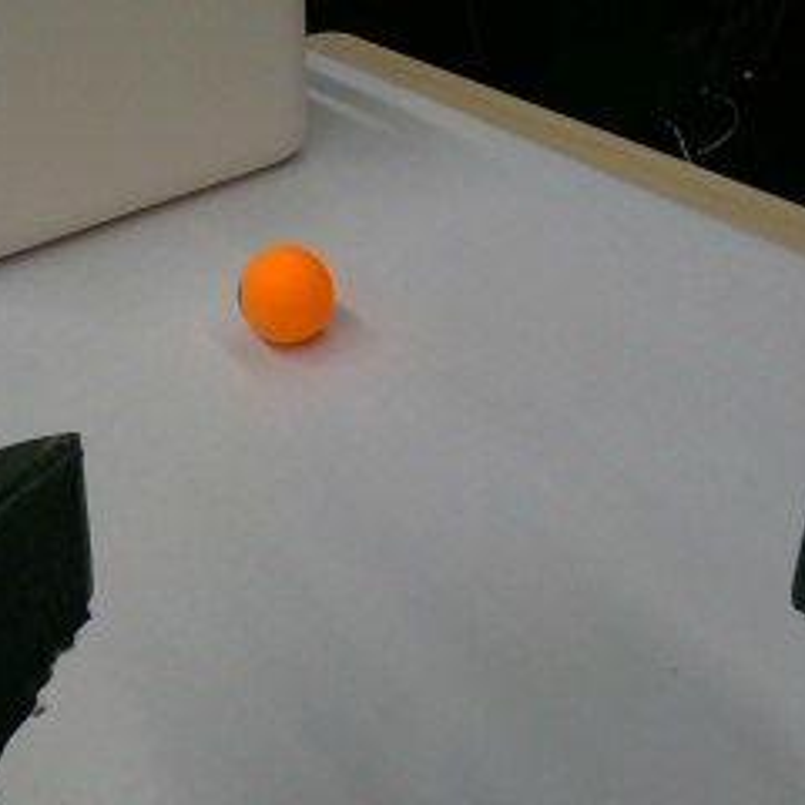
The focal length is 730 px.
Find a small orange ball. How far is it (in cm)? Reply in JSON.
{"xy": [286, 283], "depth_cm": 29.0}
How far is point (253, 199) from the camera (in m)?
0.408
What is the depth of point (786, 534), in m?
0.232
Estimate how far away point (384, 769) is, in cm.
18.3
